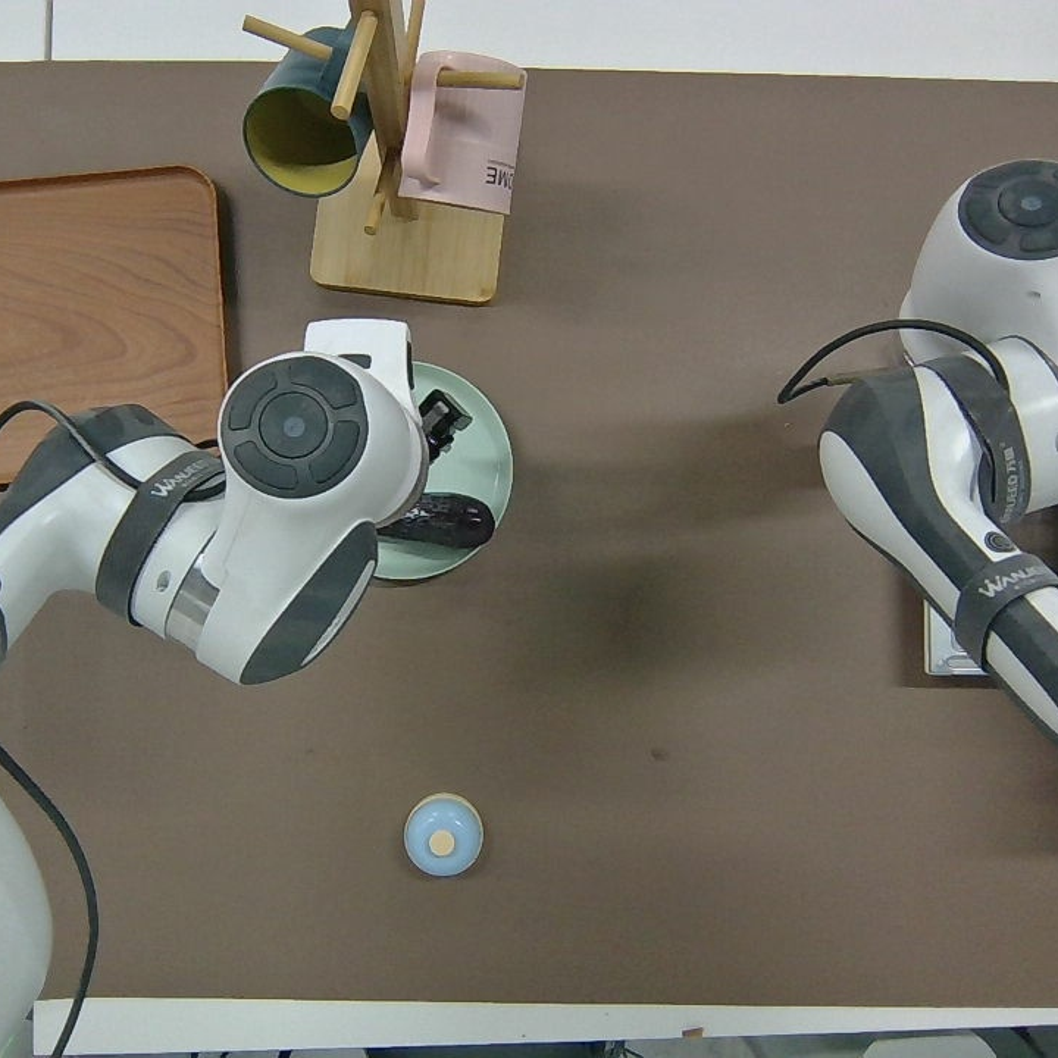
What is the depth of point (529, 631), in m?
0.84
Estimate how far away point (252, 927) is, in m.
0.82
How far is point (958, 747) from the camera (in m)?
0.84
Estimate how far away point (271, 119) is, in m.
0.71
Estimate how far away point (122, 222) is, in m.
0.87
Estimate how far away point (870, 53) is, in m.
0.89
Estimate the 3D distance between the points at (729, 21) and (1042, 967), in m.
0.85
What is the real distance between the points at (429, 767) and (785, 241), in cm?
54.9
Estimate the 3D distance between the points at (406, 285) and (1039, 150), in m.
0.57
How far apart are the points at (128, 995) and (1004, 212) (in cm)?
83.4
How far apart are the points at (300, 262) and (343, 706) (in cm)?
38.6
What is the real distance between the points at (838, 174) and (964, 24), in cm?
18.0
